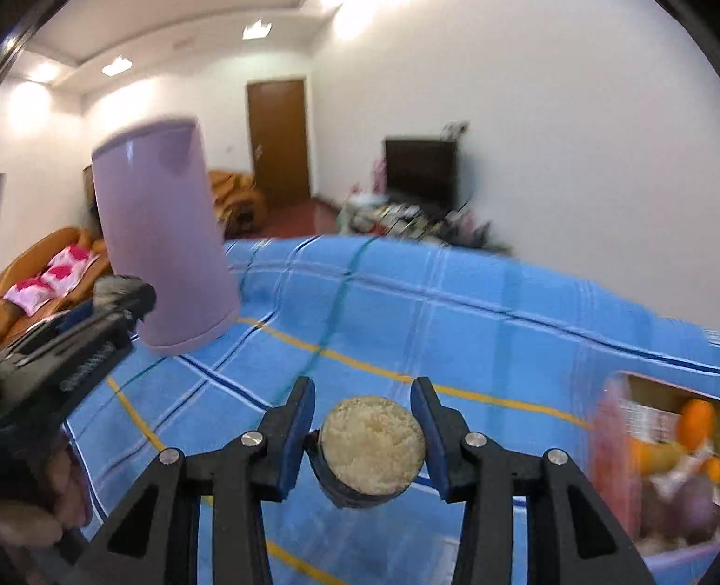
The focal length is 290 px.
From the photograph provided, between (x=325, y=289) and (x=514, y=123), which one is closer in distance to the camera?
(x=325, y=289)

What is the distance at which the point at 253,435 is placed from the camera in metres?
0.073

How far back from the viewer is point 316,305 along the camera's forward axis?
0.953 feet

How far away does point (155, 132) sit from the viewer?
174 mm

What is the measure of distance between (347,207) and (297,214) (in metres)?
1.687

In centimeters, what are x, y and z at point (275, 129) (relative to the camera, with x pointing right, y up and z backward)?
(-124.8, 245.3, -364.4)

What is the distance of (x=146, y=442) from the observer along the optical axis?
15.8 cm

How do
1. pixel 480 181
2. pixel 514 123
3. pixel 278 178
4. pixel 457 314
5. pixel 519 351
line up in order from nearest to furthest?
1. pixel 519 351
2. pixel 457 314
3. pixel 514 123
4. pixel 480 181
5. pixel 278 178

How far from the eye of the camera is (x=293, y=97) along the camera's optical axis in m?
3.512

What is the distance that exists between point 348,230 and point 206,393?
242.7 centimetres

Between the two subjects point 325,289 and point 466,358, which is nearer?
point 466,358

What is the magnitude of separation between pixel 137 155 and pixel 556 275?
412 millimetres

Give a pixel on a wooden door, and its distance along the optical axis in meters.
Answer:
[279, 139], 3.732 meters

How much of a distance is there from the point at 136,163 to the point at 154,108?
452.6 centimetres

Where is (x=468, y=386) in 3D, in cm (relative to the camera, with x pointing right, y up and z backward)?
(8.8, -7.5, -21.0)

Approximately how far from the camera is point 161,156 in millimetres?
185

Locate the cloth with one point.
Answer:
(451, 307)

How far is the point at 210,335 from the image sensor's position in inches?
10.91

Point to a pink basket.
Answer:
(665, 465)

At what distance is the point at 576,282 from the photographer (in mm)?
230
